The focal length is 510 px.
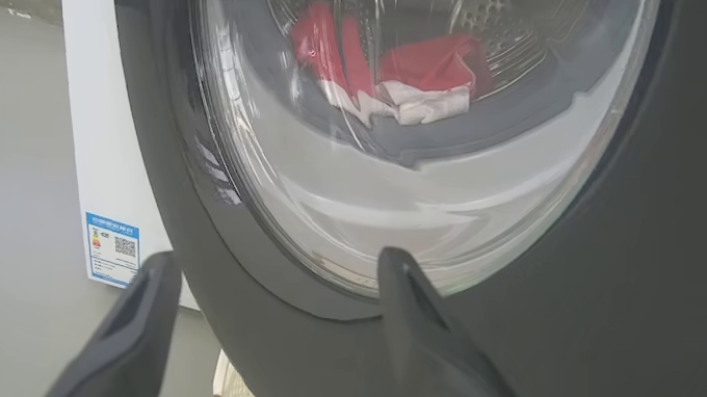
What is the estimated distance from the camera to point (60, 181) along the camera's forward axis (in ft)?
2.612

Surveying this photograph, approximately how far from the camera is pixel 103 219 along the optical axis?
0.569m

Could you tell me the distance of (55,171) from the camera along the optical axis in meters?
0.809

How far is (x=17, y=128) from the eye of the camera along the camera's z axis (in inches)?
34.42

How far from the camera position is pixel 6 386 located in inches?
20.54

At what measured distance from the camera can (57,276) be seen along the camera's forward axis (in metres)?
0.652

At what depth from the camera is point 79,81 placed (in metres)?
0.461
